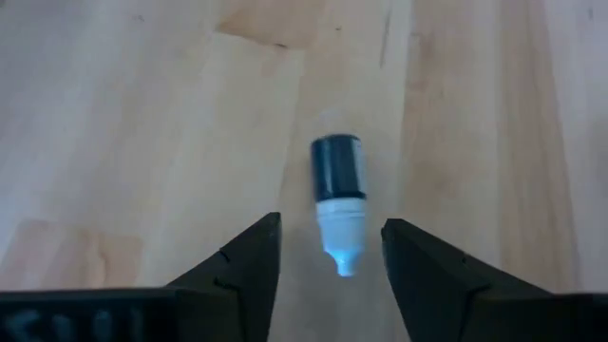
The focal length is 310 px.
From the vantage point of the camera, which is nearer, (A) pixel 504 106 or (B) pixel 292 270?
(B) pixel 292 270

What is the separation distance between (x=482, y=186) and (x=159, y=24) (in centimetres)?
16.9

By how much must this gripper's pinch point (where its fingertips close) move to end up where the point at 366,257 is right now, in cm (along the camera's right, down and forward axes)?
(1.4, 1.5, 1.4)

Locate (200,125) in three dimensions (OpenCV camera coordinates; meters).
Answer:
(-0.046, -0.021, 0.132)

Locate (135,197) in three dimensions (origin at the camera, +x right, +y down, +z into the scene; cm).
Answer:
(-6.7, 0.9, 12.0)

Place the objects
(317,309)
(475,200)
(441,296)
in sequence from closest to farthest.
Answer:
1. (441,296)
2. (317,309)
3. (475,200)

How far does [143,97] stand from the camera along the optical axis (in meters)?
0.133

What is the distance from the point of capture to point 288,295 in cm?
11.6

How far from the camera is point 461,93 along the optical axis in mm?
154

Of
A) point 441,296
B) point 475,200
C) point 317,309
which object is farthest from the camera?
point 475,200

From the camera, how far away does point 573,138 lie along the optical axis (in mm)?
154

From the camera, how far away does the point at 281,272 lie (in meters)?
0.118

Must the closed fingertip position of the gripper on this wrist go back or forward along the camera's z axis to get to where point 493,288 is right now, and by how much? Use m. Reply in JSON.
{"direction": "back", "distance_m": 0.050}

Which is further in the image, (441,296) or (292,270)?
(292,270)

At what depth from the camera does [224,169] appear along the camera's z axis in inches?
5.03

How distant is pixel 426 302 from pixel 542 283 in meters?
0.089

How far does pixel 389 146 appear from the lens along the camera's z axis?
0.140m

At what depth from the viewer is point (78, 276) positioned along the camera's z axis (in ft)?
0.361

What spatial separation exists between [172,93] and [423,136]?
0.115m

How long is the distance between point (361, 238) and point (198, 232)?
0.205 ft

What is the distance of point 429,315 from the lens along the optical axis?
0.246 ft

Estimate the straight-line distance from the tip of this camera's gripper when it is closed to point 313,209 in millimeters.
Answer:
20

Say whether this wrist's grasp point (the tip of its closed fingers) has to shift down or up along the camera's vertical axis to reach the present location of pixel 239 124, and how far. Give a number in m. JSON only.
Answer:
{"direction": "up", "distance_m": 0.041}

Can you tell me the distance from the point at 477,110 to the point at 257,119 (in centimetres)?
10.8

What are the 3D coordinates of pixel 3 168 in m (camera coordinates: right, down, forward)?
(-0.117, -0.002, 0.117)

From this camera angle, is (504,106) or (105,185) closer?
(105,185)

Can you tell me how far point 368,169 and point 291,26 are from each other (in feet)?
0.269
